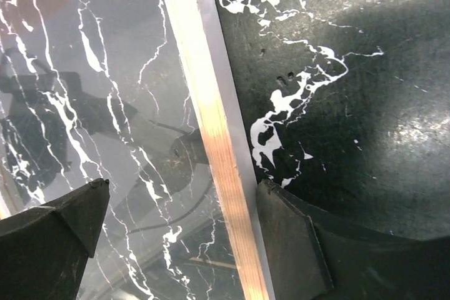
**Question:** gripper has to go left to reach the pane near x=85, y=118? Answer yes or no.
**Answer:** Yes

**Question:** From the tips of the fingers, how far forward along the approach axis is the pane near x=85, y=118? Answer in a sentence.
**Answer:** Projected onto the approach axis, the distance from the fingertips to the pane near x=85, y=118 comes to 6.8cm.

